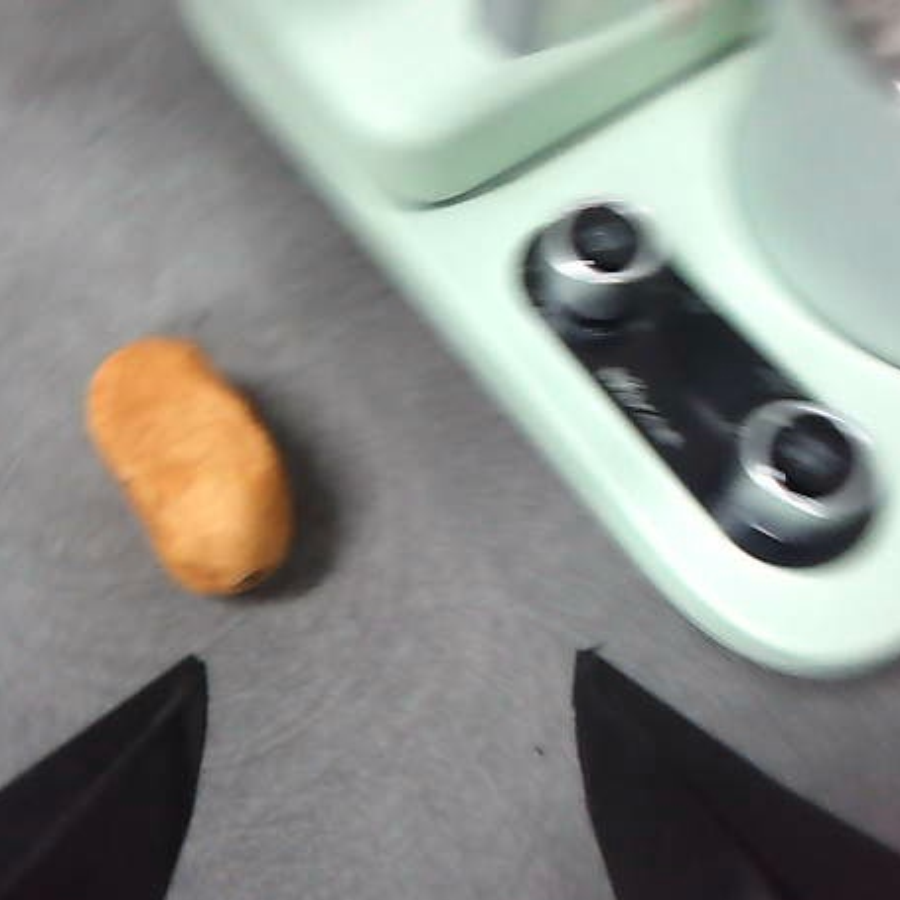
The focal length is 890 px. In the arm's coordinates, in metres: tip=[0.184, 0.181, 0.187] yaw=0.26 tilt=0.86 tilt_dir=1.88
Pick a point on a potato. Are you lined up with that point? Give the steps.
Potato: at (194, 458)
Spot straight below the gripper: (413, 825)
Error right in the image: about -0.065 m
Error up in the image: about 0.100 m
Image right, in the arm's axes = (cos(yaw), sin(yaw)) = (cos(0.26), sin(0.26)) = (0.966, 0.257)
Image up, in the arm's axes = (-sin(yaw), cos(yaw)) = (-0.257, 0.966)
Move = error right * image right + error up * image up = -0.065 * (0.966, 0.257) + 0.100 * (-0.257, 0.966) = (-0.088, 0.080) m
New position = tip + move = (0.184, 0.181) + (-0.088, 0.080) = (0.096, 0.261) m
Distance to move = sqrt((-0.088)^2 + 0.080^2) = 0.119 m
Lined up (within 0.02 m)? 0.119 >= 0.02, so no
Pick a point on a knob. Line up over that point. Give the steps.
Knob: at (597, 251)
Spot straight below the gripper: (413, 825)
Error right in the image: about 0.057 m
Error up in the image: about 0.151 m
Image right, in the arm's axes = (cos(yaw), sin(yaw)) = (cos(0.26), sin(0.26)) = (0.966, 0.257)
Image up, in the arm's axes = (-sin(yaw), cos(yaw)) = (-0.257, 0.966)
Move = error right * image right + error up * image up = 0.057 * (0.966, 0.257) + 0.151 * (-0.257, 0.966) = (0.016, 0.161) m
New position = tip + move = (0.184, 0.181) + (0.016, 0.161) = (0.200, 0.342) m
Distance to move = sqrt(0.016^2 + 0.161^2) = 0.162 m
Lined up already (within 0.02 m)? 0.162 >= 0.02, so no
